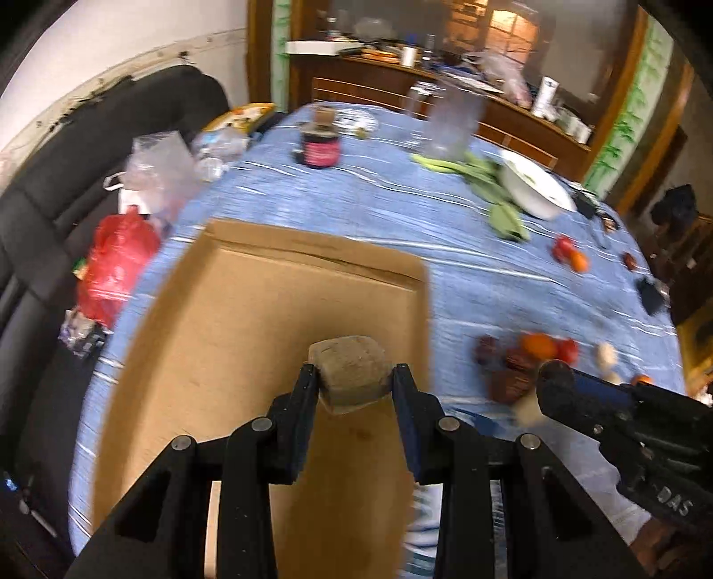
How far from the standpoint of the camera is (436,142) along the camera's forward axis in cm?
36.3

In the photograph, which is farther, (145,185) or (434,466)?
(145,185)

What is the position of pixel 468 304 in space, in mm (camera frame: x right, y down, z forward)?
(109, 4, 247)

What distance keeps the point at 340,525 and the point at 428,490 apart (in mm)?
66

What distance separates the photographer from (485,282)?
259 mm

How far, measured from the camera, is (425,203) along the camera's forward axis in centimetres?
32.5

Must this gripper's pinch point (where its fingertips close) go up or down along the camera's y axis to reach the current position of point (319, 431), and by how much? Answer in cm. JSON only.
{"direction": "down", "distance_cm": 5.5}

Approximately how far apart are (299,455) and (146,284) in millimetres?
238

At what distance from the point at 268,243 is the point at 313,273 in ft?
0.159

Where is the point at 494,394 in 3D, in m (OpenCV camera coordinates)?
(0.112, 0.076, 0.191)

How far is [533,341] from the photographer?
0.687 feet

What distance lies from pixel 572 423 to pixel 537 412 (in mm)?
92

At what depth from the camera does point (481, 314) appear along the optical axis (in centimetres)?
24.2

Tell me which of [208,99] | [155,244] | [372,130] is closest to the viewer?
[372,130]

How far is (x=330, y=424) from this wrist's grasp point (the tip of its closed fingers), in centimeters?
6.9

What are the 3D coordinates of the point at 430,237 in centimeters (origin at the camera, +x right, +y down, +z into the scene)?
(7.4, -6.1, 25.7)

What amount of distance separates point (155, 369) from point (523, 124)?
1067 millimetres

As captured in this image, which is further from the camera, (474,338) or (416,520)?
(474,338)

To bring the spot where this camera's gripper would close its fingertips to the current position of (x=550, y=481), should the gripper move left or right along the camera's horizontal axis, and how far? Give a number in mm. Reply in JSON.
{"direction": "right", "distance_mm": 53}

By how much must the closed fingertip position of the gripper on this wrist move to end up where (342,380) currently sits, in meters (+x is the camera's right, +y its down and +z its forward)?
(-0.005, -0.002, -0.022)

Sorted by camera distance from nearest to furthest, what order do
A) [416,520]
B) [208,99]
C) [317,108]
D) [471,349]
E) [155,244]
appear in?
[416,520]
[471,349]
[317,108]
[155,244]
[208,99]

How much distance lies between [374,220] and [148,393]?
0.841 feet

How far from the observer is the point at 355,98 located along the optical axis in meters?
0.829

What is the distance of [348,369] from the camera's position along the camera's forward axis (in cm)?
11.1

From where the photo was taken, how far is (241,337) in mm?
199

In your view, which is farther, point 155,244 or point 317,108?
point 155,244

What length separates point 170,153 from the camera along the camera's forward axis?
47.4cm
